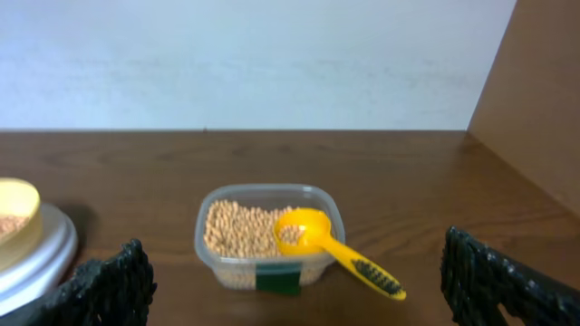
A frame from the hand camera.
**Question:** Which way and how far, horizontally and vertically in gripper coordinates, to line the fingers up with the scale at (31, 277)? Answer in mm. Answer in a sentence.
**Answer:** Go 258 millimetres left and 157 millimetres down.

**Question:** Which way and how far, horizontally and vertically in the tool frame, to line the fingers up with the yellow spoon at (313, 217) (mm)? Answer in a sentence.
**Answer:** It's 29 millimetres right and 134 millimetres down.

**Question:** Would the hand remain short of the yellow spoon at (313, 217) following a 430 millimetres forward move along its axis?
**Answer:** No.

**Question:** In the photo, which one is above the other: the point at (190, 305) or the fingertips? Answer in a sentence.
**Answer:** The fingertips appear above the point at (190, 305) in the photo.

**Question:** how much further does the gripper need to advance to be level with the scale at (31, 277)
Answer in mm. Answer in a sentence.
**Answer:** That'd be 145 millimetres.

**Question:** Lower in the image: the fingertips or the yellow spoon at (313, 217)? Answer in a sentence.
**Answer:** The fingertips are lower in the image.

